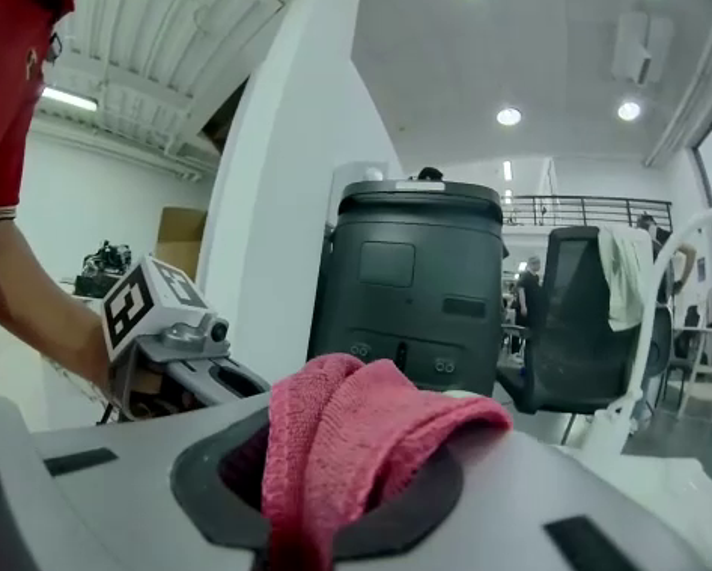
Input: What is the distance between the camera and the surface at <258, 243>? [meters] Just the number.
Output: 0.468
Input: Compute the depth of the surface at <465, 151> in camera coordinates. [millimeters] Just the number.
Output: 4771
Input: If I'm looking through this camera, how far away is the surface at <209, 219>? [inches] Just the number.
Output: 48.2
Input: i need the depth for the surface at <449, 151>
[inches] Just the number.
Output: 192.7
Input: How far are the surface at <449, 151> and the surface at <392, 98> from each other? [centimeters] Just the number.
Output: 204.1
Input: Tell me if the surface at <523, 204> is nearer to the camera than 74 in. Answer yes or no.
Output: no
